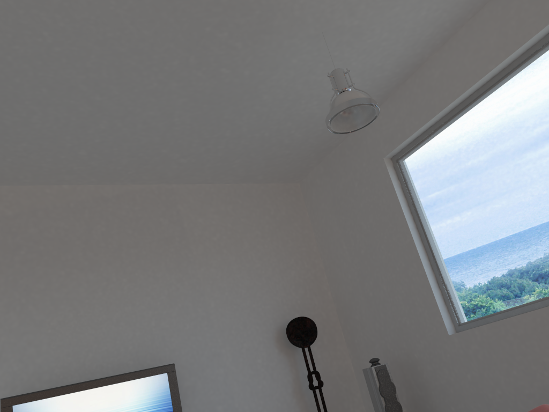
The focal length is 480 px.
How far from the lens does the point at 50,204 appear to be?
4.63 metres

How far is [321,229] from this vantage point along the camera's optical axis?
5.79 metres

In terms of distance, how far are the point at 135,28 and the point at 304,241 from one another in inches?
133

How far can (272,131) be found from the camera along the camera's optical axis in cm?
481

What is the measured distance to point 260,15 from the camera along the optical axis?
330 cm

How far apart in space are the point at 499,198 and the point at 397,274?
1279 mm

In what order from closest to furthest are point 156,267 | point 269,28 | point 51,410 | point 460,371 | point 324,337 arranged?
1. point 269,28
2. point 51,410
3. point 460,371
4. point 156,267
5. point 324,337

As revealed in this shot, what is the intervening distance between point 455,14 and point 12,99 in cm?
346

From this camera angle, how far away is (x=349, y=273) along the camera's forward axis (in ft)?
17.6

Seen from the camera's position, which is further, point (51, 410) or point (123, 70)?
point (51, 410)

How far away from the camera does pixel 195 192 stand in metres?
5.42

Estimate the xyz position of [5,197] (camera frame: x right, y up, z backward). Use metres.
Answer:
(-2.53, 0.08, -4.47)

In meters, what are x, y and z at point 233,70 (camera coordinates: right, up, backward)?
(-0.33, 1.08, -3.77)

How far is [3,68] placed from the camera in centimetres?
318

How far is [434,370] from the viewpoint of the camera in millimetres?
4354

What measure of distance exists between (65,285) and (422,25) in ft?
12.6

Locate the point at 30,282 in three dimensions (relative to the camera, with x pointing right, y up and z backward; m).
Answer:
(-2.18, -0.68, -4.25)

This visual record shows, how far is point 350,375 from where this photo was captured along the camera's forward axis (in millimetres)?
5304

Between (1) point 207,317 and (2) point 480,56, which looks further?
(1) point 207,317

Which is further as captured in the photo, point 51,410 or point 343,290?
point 343,290

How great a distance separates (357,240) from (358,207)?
36 cm

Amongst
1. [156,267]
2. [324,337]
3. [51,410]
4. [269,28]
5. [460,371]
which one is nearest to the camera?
[269,28]

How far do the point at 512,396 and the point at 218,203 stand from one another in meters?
3.43
